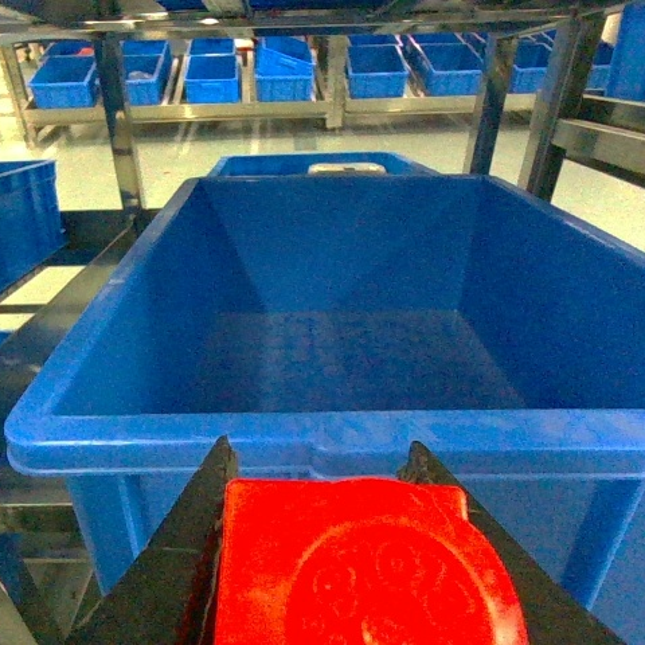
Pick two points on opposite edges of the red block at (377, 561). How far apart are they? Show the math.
Physical size: about 3.4 cm
Endpoints: (219, 561), (501, 561)
Apparent size = 501 - 219 = 282 px
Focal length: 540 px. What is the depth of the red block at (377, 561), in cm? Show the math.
Distance from the camera = focal length * physical size / apparent size = 540 * 3.4 / 282 = 6.5 cm
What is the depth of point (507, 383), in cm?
53.3
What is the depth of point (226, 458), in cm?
8.3
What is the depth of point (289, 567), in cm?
6.2
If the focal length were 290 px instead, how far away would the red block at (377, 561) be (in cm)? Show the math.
Distance from the camera = focal length * physical size / apparent size = 290 * 3.4 / 282 = 3.5 cm
